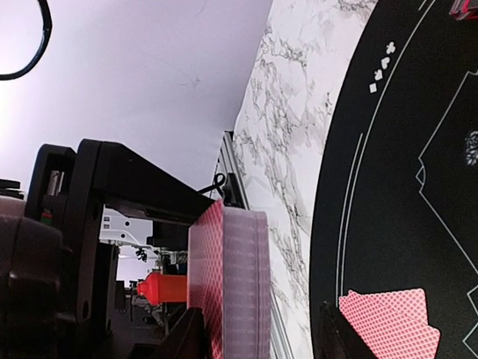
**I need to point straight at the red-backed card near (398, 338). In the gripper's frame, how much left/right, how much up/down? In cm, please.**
It's 8.7cm right and 7.8cm down.

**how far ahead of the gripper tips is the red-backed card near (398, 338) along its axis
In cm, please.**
It's 3.1cm.

